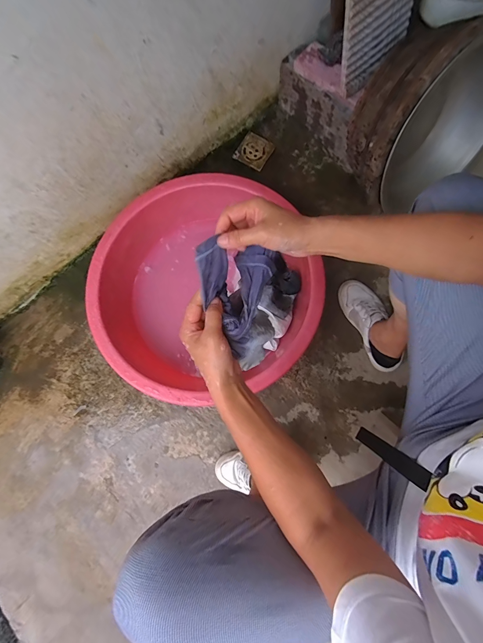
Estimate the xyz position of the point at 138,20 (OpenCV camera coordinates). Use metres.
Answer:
(-0.171, -0.504, 0.509)

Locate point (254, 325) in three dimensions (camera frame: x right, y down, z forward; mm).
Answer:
(20, 6, 459)

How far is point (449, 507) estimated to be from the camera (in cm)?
25.6

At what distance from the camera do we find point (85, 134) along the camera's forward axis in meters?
0.60

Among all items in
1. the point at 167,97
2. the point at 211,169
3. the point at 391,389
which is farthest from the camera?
the point at 211,169

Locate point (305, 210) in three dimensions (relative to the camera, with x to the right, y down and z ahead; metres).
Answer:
(0.182, -0.315, 0.862)

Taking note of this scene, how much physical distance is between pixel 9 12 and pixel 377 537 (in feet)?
2.77

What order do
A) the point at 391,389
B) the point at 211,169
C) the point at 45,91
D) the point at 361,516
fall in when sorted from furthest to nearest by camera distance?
the point at 211,169, the point at 391,389, the point at 45,91, the point at 361,516

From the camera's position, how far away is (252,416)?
37.2 cm

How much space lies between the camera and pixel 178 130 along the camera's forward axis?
742mm

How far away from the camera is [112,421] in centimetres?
78.1

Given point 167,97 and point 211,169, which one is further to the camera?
point 211,169

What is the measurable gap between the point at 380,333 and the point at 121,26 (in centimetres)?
73.5

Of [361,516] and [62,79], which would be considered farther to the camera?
[62,79]

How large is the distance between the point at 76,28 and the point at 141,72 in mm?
132

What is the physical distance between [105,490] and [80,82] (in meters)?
0.86

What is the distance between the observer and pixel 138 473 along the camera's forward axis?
752 mm

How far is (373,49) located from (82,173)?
26.44 inches

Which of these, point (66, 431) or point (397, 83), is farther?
point (66, 431)

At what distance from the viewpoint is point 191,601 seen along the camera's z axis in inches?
11.33

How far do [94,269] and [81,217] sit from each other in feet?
0.51

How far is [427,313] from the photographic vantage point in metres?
0.43

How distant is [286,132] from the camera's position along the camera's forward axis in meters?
0.89
